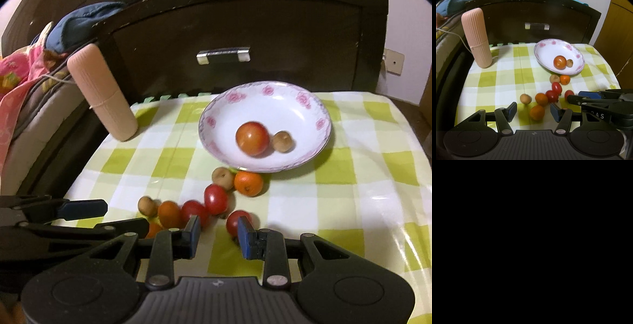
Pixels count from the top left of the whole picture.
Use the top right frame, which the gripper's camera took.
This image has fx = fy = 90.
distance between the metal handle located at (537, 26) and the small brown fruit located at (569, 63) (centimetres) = 18.0
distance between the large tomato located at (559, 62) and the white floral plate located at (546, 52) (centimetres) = 9.2
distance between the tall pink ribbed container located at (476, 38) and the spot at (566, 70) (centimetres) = 28.7
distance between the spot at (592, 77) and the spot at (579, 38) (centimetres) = 20.2
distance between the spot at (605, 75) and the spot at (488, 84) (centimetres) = 44.1
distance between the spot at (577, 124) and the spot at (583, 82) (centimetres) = 14.4
